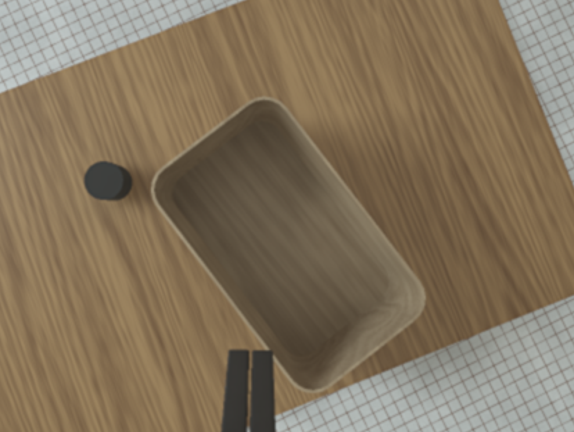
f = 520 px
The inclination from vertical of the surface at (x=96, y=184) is 90°.
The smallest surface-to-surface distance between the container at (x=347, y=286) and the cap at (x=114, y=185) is 2.7 cm.
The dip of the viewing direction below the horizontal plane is 86°.
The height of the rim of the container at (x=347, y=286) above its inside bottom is 6.9 cm.
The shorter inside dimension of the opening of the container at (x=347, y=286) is 8.8 cm.
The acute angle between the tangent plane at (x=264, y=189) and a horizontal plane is 0°.
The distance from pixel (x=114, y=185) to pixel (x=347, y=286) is 17.0 cm.
